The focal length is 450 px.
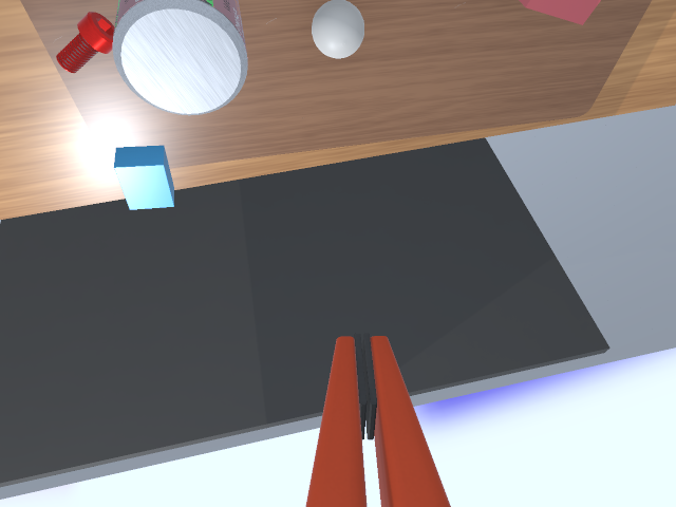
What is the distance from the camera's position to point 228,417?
0.679m

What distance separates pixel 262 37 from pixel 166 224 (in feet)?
2.042

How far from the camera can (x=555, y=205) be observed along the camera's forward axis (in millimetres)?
2174

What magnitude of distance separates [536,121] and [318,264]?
454mm

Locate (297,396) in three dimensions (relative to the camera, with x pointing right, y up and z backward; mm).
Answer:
(-62, -219, -694)

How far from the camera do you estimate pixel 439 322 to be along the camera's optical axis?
758 mm

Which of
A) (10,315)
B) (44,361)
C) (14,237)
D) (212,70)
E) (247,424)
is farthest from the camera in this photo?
(14,237)

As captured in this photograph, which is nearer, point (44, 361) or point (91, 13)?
point (91, 13)

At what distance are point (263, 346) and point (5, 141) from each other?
0.466 metres

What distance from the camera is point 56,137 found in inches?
15.22

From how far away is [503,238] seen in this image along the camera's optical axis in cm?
85.4

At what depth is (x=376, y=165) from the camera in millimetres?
975

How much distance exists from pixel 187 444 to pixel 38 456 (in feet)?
0.693

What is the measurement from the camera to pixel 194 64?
233 mm

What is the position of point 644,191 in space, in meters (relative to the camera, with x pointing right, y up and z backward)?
(1.518, 0.306, -2.241)

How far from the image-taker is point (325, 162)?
47.4cm

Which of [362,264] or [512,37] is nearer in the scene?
[512,37]
